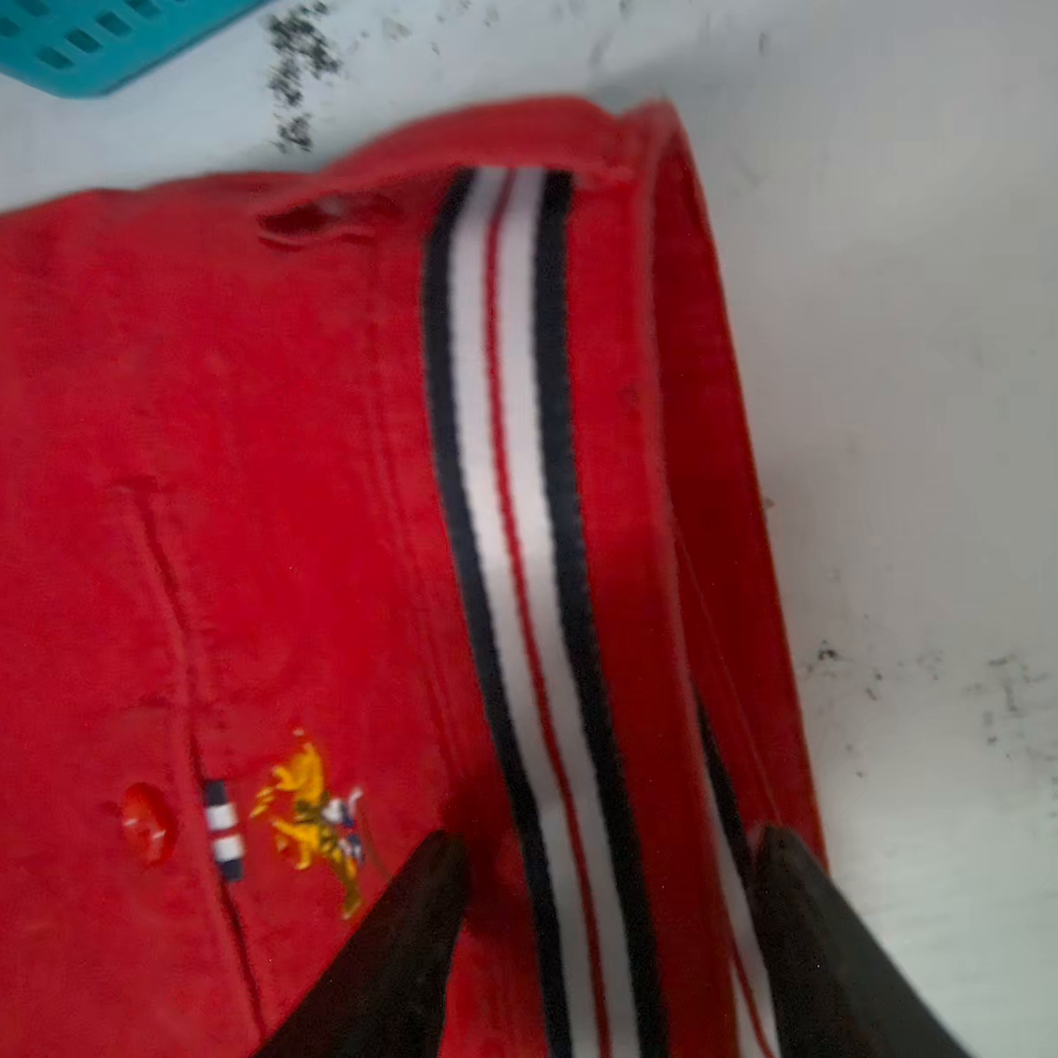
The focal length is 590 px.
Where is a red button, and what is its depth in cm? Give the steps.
Pixel: (147, 821)
Endpoints: (128, 788), (166, 858)
Size in the image = √((166 − 128)² + (858 − 788)²) = 80 px
True size ≈ 1.6 cm
Depth = focal length × true size ÷ size in the image = 590 × 1.6 ÷ 80 = 11.8 cm
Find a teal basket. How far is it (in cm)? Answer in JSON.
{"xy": [77, 46], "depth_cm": 17.3}
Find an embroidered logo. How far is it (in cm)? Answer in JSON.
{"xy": [317, 831], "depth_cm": 11.3}
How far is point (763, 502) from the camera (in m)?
0.145
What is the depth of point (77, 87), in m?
0.185
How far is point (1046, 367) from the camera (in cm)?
13.6
